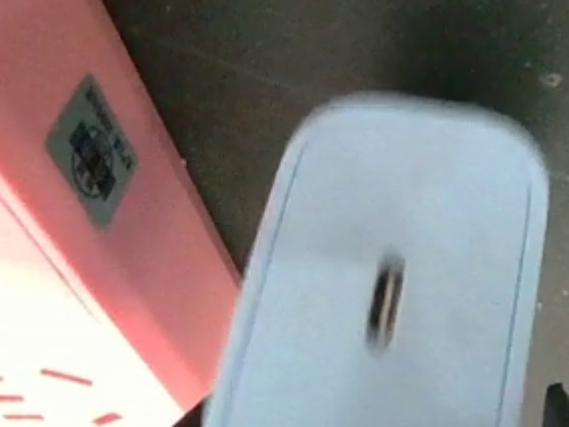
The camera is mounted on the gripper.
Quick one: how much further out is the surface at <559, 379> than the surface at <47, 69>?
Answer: 2 inches farther.
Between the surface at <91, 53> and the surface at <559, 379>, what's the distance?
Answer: My estimate is 4 inches.
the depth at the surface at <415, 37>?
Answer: I'd estimate 3 inches.
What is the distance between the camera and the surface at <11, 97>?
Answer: Depth: 3 inches.
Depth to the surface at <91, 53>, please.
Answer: I'd estimate 4 inches.
